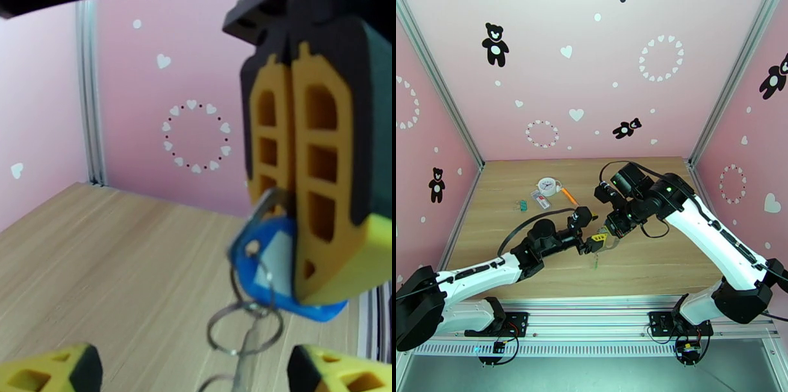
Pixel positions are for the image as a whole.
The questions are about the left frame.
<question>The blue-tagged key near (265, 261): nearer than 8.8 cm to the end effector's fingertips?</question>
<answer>Yes</answer>
